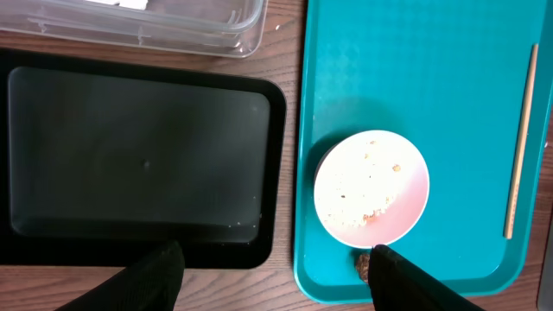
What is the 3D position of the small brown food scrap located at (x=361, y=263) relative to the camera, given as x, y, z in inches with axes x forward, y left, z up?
(12.7, -3.8, -4.8)

